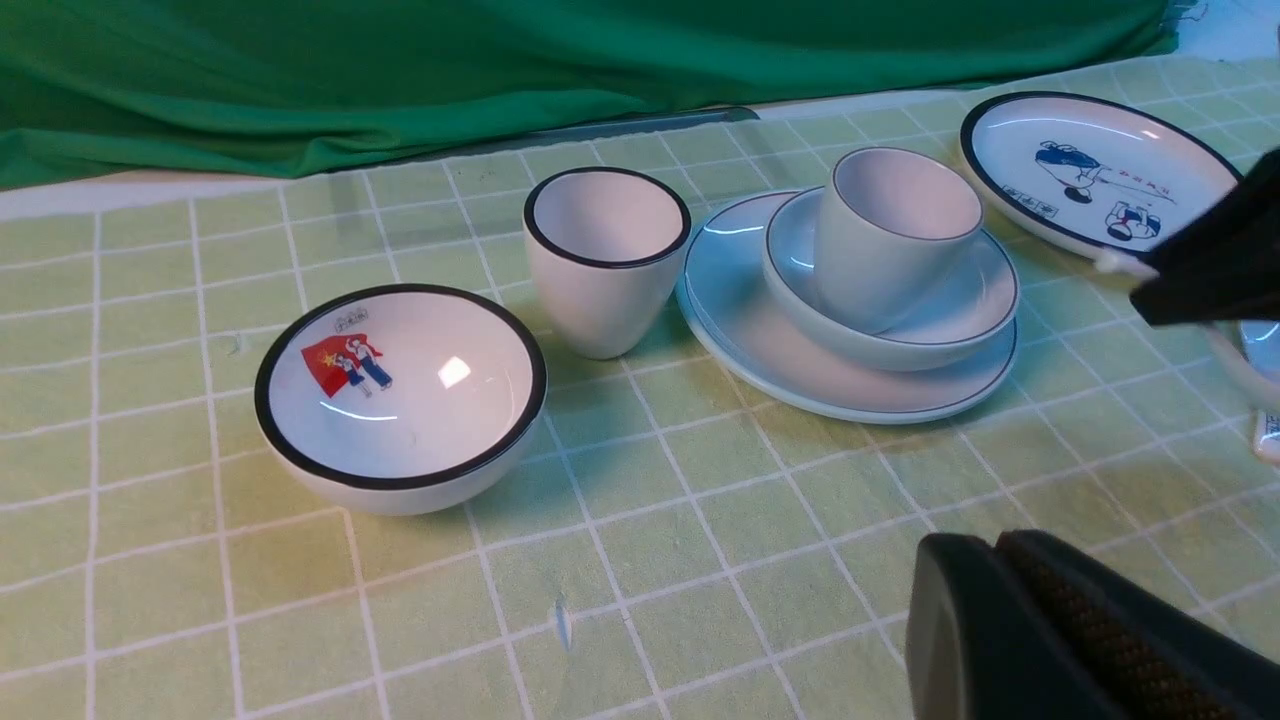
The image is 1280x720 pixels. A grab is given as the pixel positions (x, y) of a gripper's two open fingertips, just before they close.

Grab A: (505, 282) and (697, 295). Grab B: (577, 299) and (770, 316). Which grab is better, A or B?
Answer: A

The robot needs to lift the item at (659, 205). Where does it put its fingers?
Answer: [[508, 256], [696, 273]]

